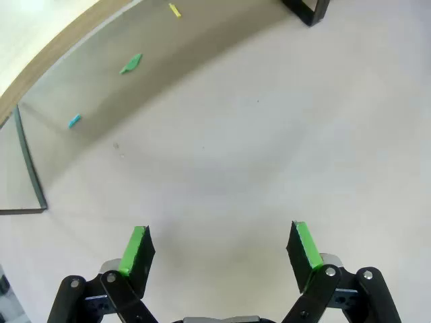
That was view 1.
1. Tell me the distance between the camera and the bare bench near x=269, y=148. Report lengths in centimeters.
~23.4 centimetres
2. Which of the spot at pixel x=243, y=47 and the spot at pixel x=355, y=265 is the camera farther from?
the spot at pixel x=243, y=47
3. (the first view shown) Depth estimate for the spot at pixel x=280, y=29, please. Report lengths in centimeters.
~24.3 centimetres
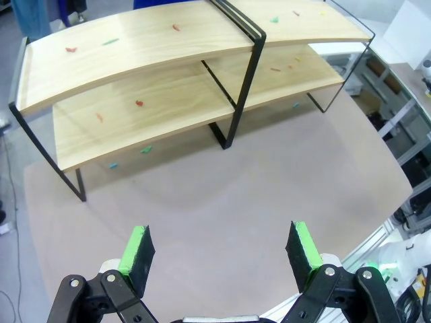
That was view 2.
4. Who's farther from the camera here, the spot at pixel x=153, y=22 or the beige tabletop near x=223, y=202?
the beige tabletop near x=223, y=202
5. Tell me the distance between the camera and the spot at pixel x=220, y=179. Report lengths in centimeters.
~63.3 centimetres
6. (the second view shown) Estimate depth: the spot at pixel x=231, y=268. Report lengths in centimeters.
~53.4 centimetres
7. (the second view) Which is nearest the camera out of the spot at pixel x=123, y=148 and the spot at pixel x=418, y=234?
the spot at pixel x=123, y=148
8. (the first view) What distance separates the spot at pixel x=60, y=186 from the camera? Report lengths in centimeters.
~26.0 centimetres
